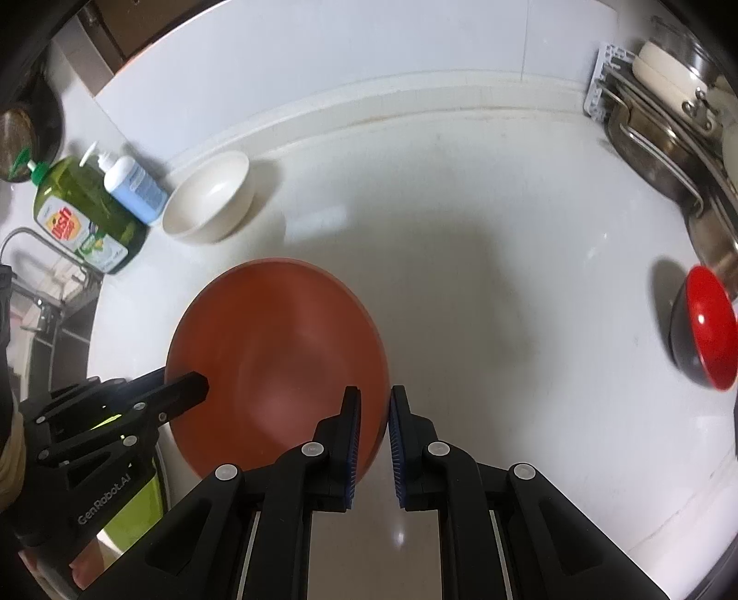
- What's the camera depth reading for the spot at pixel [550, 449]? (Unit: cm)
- 16.1 centimetres or so.
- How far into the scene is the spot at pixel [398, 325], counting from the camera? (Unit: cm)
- 21.5 centimetres, roughly.
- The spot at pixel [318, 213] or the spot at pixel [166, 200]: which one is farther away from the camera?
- The spot at pixel [166, 200], by depth.
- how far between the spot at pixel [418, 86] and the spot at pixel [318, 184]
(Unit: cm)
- Around 19.4 centimetres.
